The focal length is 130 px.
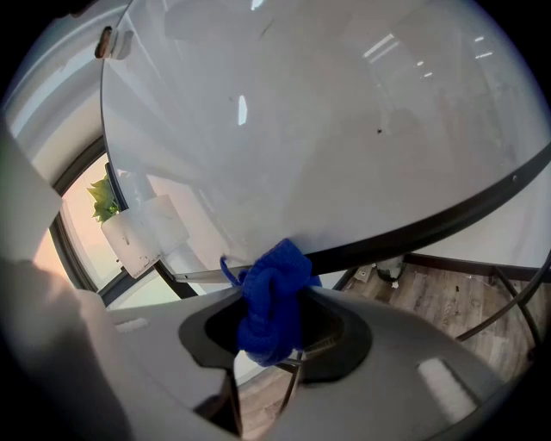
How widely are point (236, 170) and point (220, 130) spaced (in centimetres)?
2.8

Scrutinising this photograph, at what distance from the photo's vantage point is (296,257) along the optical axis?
0.096m

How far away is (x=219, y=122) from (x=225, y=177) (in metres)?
0.036

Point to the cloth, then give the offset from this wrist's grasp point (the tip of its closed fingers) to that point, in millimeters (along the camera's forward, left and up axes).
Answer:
(271, 296), offset (-18, -4, -4)

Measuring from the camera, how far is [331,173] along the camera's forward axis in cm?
6.1

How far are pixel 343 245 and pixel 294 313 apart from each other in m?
0.065

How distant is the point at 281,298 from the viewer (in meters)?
0.090

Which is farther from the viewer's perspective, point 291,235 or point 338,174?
point 291,235

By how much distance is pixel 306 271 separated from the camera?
0.095m

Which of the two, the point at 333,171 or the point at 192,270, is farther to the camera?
the point at 192,270

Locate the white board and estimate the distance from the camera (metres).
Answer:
(328, 112), 0.047 metres

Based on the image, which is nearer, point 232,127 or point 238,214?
point 232,127

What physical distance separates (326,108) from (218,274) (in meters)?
0.179

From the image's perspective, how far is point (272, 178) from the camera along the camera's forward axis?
0.073 metres

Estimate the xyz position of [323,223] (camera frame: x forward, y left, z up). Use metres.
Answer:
(0.075, -0.028, -0.002)

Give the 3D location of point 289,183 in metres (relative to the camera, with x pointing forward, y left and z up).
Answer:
(0.071, -0.008, 0.020)

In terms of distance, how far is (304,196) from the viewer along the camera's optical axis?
0.234 ft

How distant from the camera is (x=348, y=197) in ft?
0.207

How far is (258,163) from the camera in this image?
71mm
